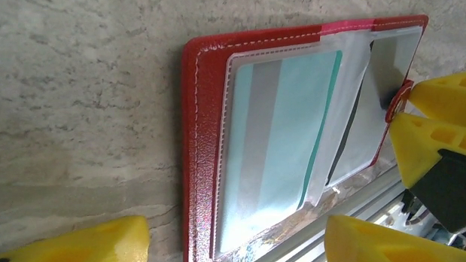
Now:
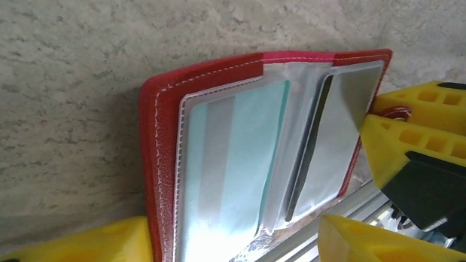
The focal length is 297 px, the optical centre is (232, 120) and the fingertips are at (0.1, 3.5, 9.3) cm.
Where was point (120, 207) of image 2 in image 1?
[145, 183]
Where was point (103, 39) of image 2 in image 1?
out of view
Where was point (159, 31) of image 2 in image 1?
out of view
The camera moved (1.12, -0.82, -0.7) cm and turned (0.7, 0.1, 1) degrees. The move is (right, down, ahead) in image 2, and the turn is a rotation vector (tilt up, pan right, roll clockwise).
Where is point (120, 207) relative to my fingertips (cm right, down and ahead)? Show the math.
In image 1: (145, 183)
Lens distortion: small
Without the rotation = (145, 183) rotated by (-0.7, -0.1, -1) degrees = (145, 188)
Disparity in x = 145 - 120 = 25 px
Pixels from centre = 145 - 232 = -87 px
Depth = (focal length * move right - pixels from centre * move ahead) / disparity = (297 * 1.12 - (-87) * (-0.7)) / 25 = (332.64 - 60.9) / 25 = 271.74 / 25 = 10.9 cm
Right of the camera = (x - centre x) * depth / focal length = (120 - 232) * 10.9 / 297 = -4.1 cm
Down from the camera = (y - centre y) * depth / focal length = (207 - 120) * 10.9 / 297 = 3.2 cm
From the fingertips = (right, down, depth) - fingertips = (-4.1, 3.2, 10.9) - (0.1, 3.5, 9.3) = (-4.2, -0.3, 1.6) cm
Is that point where the fingertips would close? no
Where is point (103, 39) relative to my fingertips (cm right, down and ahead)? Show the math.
In image 1: out of view, so can't triangulate
Depth by eye ≈ 7.8 cm
Right of the camera = (x - centre x) * depth / focal length = (103 - 232) * 7.8 / 297 = -3.4 cm
Down from the camera = (y - centre y) * depth / focal length = (39 - 120) * 7.8 / 297 = -2.1 cm
From the fingertips = (right, down, depth) - fingertips = (-3.4, -2.1, 7.8) - (0.1, 3.5, 9.3) = (-3.5, -5.6, -1.5) cm
Is that point where the fingertips would close? no
